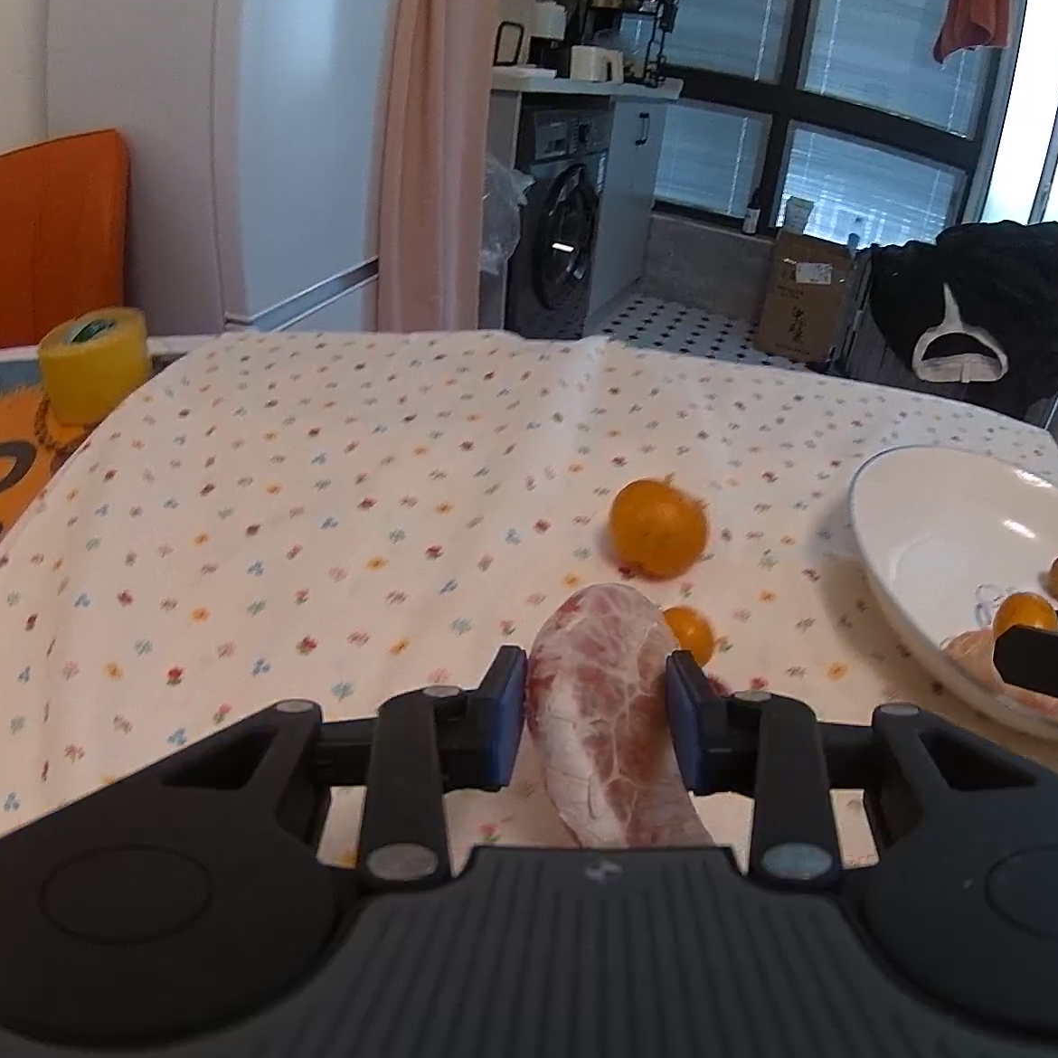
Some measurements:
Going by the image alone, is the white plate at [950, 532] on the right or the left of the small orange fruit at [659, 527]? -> right
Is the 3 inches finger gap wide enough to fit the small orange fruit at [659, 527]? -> yes
